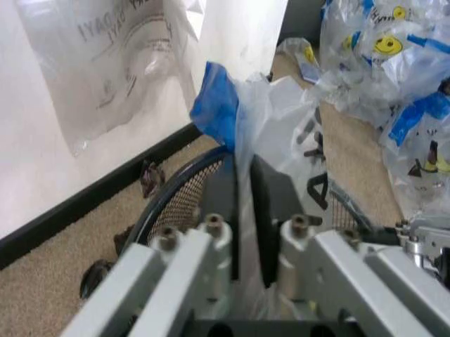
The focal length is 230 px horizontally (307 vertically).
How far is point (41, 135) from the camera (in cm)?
34.8
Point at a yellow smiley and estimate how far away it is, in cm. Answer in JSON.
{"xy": [388, 45], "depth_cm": 76.4}
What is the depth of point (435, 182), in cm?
63.2
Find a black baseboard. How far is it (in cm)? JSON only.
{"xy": [39, 229], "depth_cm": 41.9}
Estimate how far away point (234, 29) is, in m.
0.558
